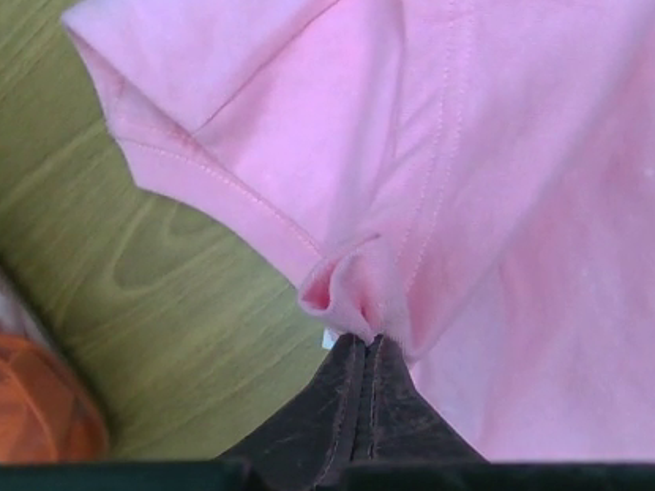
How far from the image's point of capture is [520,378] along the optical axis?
21.5 centimetres

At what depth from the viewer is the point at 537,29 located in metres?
0.185

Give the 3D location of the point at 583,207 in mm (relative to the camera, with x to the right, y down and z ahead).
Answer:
(87, -13, 203)

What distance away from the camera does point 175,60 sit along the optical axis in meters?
0.214

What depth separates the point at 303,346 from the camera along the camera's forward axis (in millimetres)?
240

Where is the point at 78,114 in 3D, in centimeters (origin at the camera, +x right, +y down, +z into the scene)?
(-9.7, -5.1, 25.6)

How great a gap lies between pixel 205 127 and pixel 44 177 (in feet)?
0.283

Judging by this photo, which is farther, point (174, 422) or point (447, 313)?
point (174, 422)

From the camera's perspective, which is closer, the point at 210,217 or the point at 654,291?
the point at 654,291

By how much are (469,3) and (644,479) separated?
187 millimetres

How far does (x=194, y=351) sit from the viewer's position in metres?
0.254

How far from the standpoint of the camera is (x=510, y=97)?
0.618 feet

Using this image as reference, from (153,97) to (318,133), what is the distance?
0.182 ft

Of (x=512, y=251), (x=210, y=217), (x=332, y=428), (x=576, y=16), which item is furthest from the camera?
(x=210, y=217)

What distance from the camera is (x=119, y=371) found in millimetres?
265

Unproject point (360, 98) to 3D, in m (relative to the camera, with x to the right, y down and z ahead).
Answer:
(0.012, -0.051, 0.217)

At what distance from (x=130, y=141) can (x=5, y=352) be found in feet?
0.300

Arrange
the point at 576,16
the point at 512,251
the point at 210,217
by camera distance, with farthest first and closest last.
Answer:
the point at 210,217
the point at 512,251
the point at 576,16

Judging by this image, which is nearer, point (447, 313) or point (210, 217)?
point (447, 313)

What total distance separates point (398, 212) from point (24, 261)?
0.548 ft

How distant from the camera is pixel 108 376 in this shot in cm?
26.7

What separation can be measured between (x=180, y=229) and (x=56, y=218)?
0.182 ft

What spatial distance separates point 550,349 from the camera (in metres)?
0.211
